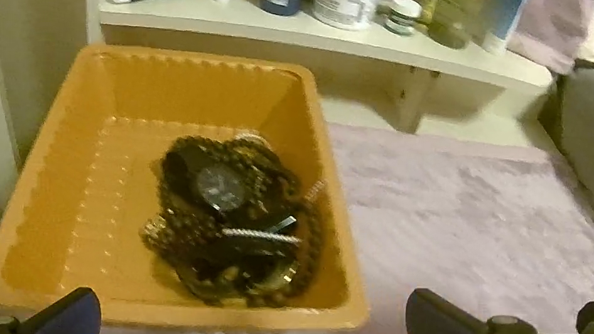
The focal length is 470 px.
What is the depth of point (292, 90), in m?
0.429
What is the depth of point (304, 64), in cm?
51.9
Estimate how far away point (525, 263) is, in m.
0.389
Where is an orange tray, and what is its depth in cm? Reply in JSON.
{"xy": [86, 190], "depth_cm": 37.3}
